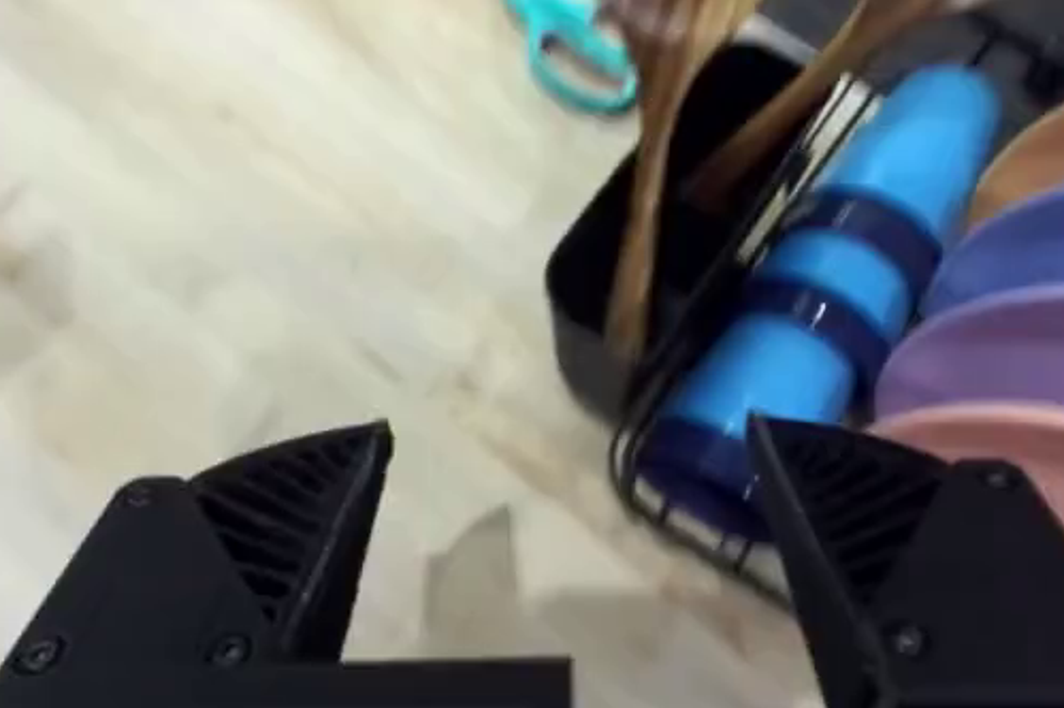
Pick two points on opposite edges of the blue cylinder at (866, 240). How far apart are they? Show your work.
True size ≈ 26.3 cm
Edge pixels: (693, 511), (974, 73)
Apparent size = √((974 - 693)² + (511 - 73)²) = 520 px
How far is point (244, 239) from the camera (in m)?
0.424
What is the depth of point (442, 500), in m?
0.391
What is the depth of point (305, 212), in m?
0.431
